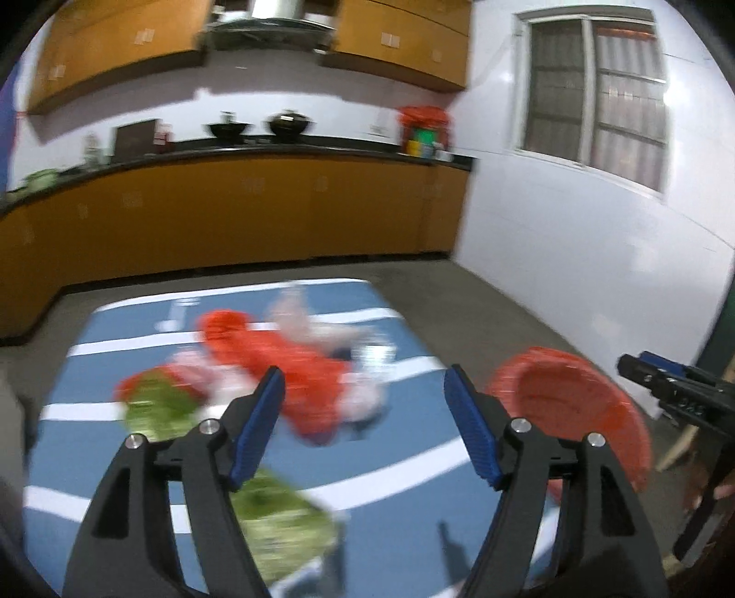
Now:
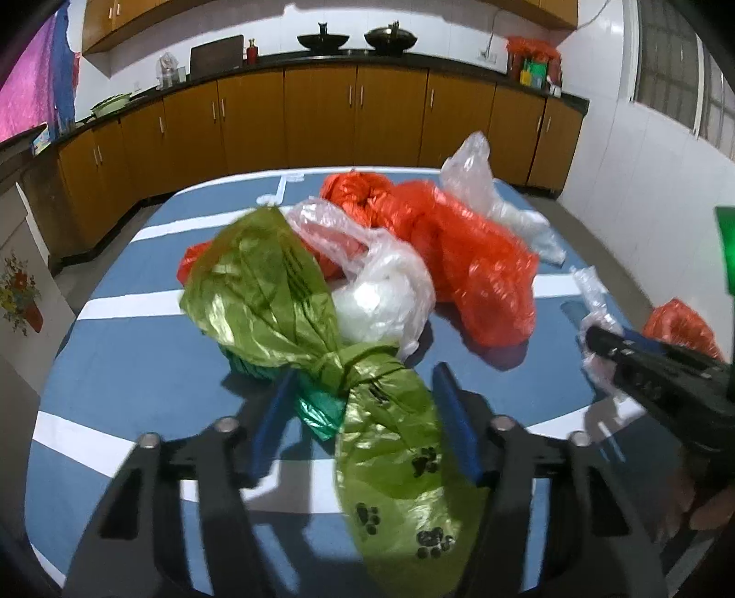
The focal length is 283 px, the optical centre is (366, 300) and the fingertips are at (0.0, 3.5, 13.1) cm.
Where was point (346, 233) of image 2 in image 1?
[208, 368]
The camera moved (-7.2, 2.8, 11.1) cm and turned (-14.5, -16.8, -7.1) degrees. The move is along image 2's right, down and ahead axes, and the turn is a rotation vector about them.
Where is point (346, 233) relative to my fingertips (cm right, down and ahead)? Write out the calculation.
Match in image 1: (208, 368)
Lens distortion: too large to triangulate
Estimated depth ≈ 16.3 cm
Right of the camera = (x − centre x) × depth ÷ focal length = (346 − 366) × 16.3 ÷ 283 = -1.2 cm
Down from the camera = (y − centre y) × depth ÷ focal length = (233 − 300) × 16.3 ÷ 283 = -3.9 cm
From the fingertips = (right, down, depth) − fingertips = (-1.2, -3.9, 16.3) − (0.0, 3.5, 13.1) = (-1.2, -7.4, 3.2) cm
Would closing now pinch that exact spot? no
